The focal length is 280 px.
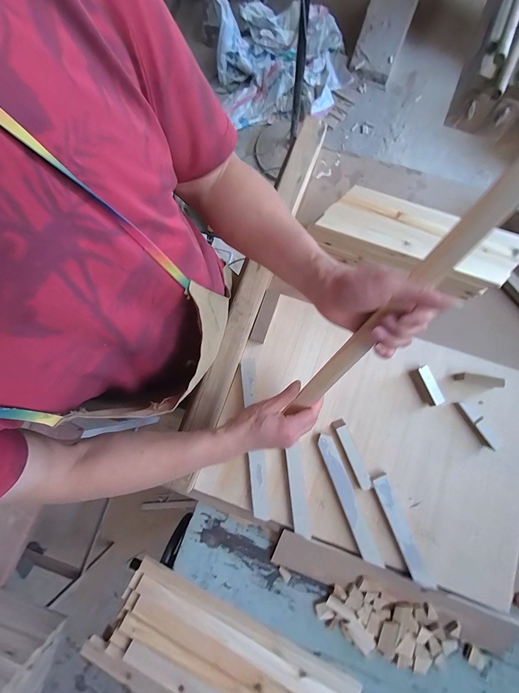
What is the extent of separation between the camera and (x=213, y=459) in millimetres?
435

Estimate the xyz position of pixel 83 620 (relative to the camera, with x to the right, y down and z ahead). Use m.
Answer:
(-0.838, 1.303, 1.338)

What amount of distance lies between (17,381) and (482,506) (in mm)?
692

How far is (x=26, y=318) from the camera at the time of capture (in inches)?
6.83

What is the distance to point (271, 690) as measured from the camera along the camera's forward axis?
48.0 cm

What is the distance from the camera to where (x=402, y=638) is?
507mm

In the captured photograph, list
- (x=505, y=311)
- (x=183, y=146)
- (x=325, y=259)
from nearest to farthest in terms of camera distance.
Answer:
(x=183, y=146), (x=325, y=259), (x=505, y=311)

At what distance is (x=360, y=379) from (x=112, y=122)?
536 mm

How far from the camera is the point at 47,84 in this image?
0.149m

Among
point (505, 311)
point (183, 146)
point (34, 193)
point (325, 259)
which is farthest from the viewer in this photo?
point (505, 311)

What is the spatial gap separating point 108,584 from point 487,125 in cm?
248.0

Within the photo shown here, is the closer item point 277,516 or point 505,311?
point 277,516

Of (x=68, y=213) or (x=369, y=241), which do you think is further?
(x=369, y=241)

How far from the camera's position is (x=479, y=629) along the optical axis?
0.501 metres

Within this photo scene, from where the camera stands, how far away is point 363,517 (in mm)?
511

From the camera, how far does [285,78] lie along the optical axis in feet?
5.188

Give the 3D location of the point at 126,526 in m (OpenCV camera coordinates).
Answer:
(-0.644, 0.866, 1.354)

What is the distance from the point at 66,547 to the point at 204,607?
1004 mm

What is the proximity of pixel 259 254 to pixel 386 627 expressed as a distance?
688 mm

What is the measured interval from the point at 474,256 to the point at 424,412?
30.4 cm

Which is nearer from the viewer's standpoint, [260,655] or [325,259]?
[325,259]

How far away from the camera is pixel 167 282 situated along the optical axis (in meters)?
0.276

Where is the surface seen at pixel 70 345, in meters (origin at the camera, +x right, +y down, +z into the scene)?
(-0.143, -0.001, 0.212)
